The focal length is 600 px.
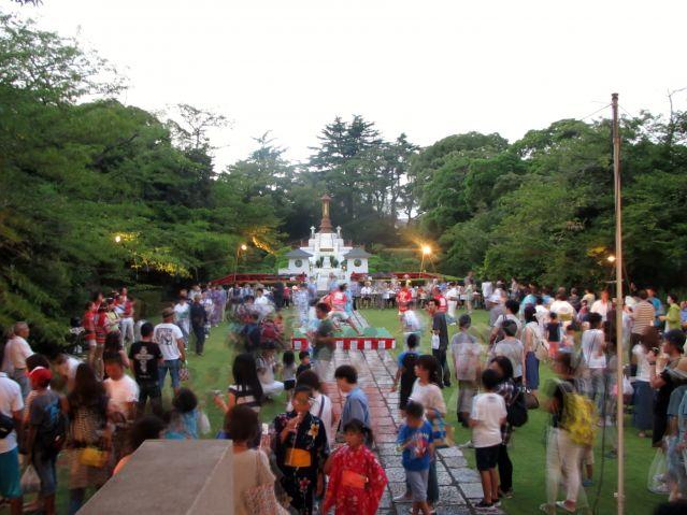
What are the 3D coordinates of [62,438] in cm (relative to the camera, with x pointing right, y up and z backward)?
(-239, -154, -511)

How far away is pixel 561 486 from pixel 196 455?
4.49 metres

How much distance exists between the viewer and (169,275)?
28.0 meters

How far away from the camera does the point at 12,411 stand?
5220 mm

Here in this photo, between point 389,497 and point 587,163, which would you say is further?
point 587,163

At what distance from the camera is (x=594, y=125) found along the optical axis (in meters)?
24.1

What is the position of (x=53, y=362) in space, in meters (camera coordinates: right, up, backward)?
(-3.23, -1.17, -6.68)

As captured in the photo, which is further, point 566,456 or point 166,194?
point 166,194

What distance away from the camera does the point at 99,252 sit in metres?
13.0

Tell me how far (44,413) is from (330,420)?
2.44 meters

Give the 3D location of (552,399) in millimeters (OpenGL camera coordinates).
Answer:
(1889, -1285, -5431)

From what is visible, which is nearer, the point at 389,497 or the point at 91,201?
the point at 389,497

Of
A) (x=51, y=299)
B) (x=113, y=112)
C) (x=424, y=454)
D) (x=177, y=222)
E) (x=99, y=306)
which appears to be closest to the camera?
(x=424, y=454)

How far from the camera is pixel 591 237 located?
21.0 m

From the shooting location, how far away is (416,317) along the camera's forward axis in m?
11.6

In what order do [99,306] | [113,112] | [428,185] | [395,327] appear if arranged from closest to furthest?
[99,306]
[113,112]
[395,327]
[428,185]

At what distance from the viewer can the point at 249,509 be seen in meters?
3.69

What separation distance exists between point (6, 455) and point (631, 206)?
18.9 meters

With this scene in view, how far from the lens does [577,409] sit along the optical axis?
5338 millimetres

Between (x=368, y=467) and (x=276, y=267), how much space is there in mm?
43065

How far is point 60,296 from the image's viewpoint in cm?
1278

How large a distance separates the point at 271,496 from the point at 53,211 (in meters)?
8.81

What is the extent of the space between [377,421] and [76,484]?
459cm
